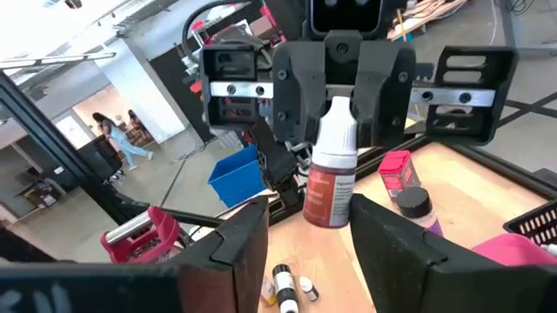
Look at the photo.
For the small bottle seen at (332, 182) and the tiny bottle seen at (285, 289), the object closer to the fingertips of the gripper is the small bottle.
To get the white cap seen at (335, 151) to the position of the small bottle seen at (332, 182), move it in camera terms 0.1 centimetres left, 1.1 centimetres down and 0.0 centimetres back.
